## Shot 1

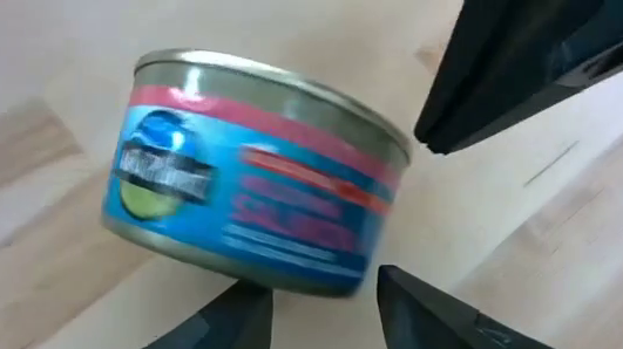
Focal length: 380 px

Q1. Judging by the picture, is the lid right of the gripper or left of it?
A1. left

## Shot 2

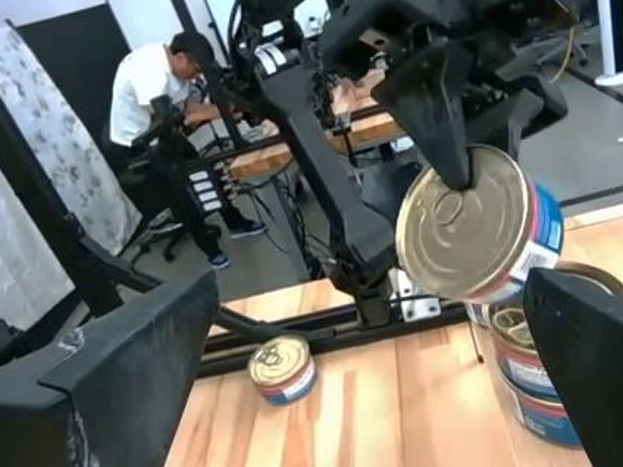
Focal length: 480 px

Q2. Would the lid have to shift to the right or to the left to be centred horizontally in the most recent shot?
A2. left

